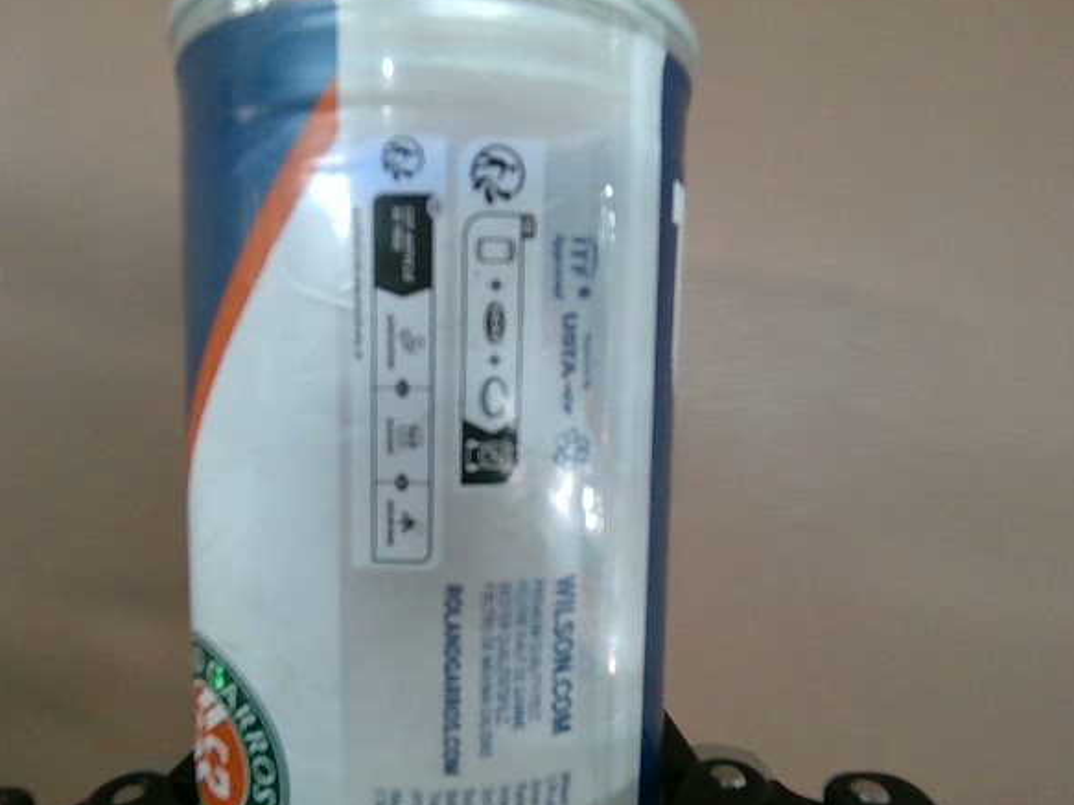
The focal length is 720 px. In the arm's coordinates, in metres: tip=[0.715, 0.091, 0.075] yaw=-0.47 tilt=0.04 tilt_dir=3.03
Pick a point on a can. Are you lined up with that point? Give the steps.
Can: pixel (433, 190)
Spot straight below the gripper: (475, 577)
Gap right in the picture ≈ 0.006 m (measured in the arm's xy plane; from this camera angle, the point appears left of the landing spot)
Gap up in the picture ≈ 0.097 m
Picture right, in the arm's axes = (cos(yaw), sin(yaw)) = (cos(-0.47), sin(-0.47)) = (0.892, -0.453)
Picture up, in the arm's axes = (-sin(yaw), cos(yaw)) = (0.453, 0.892)
Move = gap right × picture right + gap up × picture up = 0.006 × (0.892, -0.453) + 0.097 × (0.453, 0.892) = (0.049, 0.084) m
Goal = tip + move = (0.715, 0.091) + (0.049, 0.084) = (0.764, 0.175) m
Length of the move = √(0.049² + 0.084²) = 0.097 m
Lined up (within 0.02 m)? 0.097 ≥ 0.02, so no
